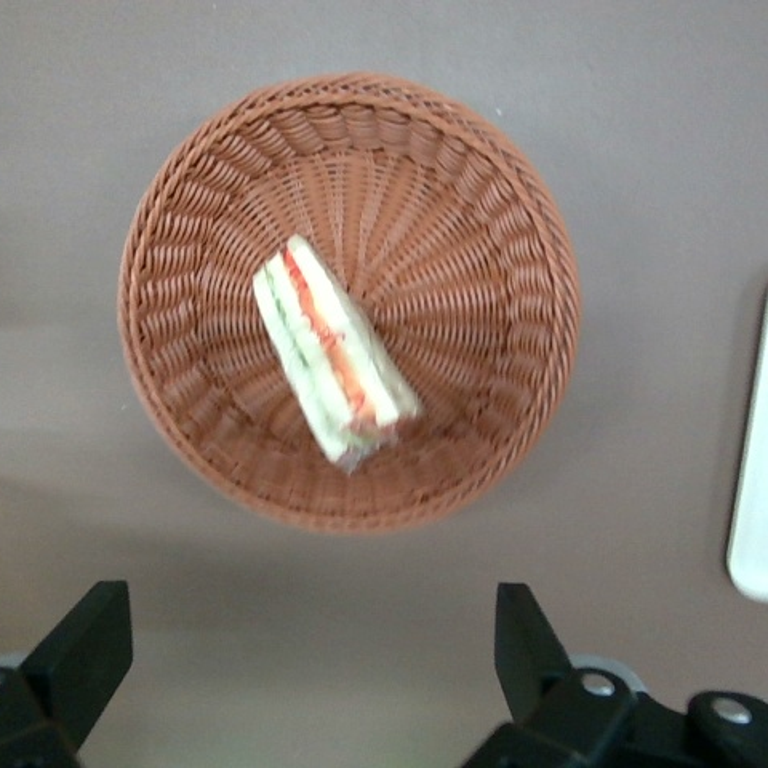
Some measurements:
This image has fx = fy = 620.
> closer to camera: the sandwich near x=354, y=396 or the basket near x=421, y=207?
Going with the sandwich.
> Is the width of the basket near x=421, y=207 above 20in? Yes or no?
No
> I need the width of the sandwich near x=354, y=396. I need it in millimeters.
Best guess: 59mm.
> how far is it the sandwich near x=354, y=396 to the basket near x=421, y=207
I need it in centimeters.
Around 14.7cm.
